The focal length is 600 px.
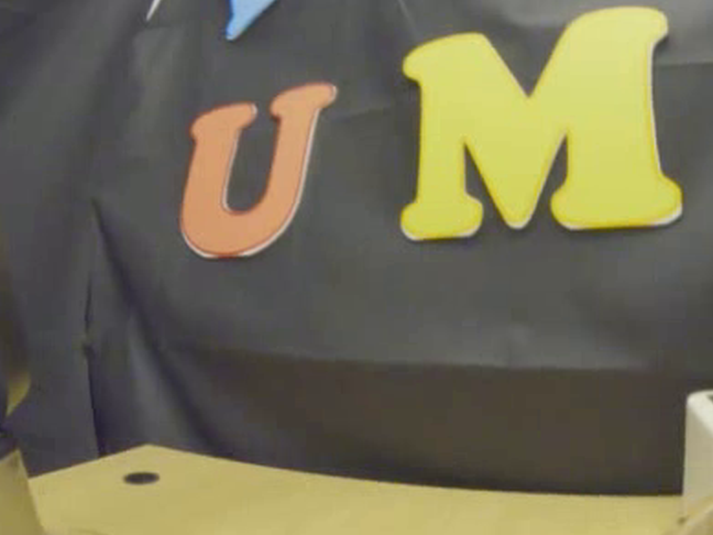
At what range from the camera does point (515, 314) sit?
2.208 ft

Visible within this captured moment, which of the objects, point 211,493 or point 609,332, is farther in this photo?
point 211,493

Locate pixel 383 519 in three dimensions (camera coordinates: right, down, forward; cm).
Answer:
(1.7, 31.4, 62.4)

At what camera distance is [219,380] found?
961 millimetres

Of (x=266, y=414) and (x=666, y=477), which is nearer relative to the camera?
(x=666, y=477)

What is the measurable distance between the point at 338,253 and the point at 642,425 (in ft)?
1.555

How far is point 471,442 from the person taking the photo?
0.705 m

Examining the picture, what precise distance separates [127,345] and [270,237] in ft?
1.448

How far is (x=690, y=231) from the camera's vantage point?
0.554m

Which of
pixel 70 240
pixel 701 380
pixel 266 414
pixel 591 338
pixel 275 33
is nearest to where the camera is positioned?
pixel 701 380

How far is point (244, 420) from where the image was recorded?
931mm

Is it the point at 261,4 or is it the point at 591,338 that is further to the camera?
the point at 261,4

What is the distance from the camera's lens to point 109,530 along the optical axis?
0.613 m

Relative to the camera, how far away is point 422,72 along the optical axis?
2.645 feet

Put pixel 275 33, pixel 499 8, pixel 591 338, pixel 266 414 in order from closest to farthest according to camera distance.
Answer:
pixel 591 338 < pixel 499 8 < pixel 266 414 < pixel 275 33

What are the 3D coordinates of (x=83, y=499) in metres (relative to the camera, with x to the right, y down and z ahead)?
(-0.419, 0.332, 0.733)

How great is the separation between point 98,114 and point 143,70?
0.151 m

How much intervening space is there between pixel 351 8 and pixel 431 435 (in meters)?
0.769

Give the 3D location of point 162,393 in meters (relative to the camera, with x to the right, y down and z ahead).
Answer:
(-0.374, 0.239, 1.062)

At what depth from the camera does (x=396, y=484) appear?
2.454 feet

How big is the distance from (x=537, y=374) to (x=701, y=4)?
1.789 ft

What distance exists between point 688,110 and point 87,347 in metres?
1.177

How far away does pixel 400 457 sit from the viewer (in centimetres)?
76.6
